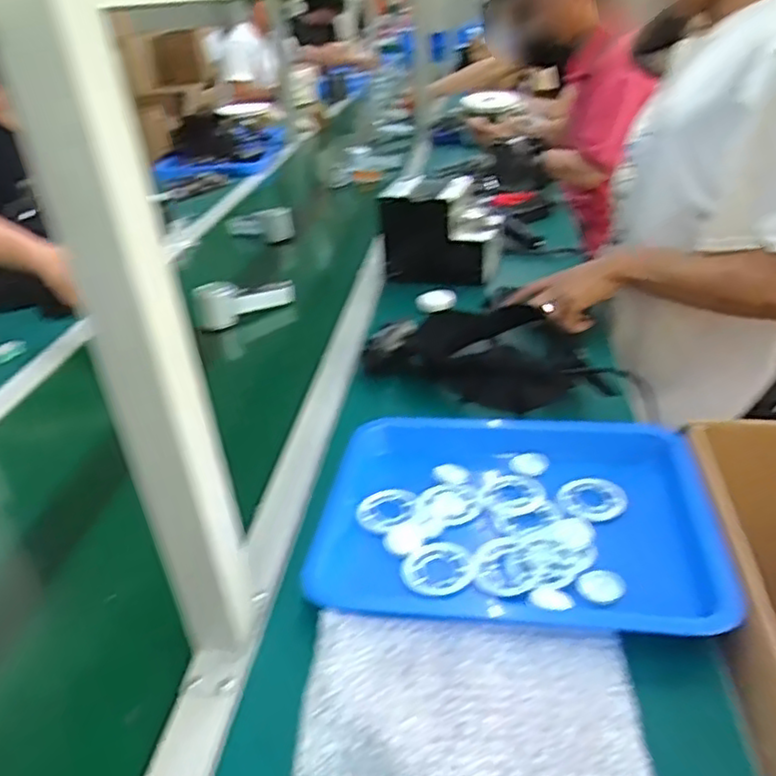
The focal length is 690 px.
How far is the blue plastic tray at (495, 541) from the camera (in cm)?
62.7
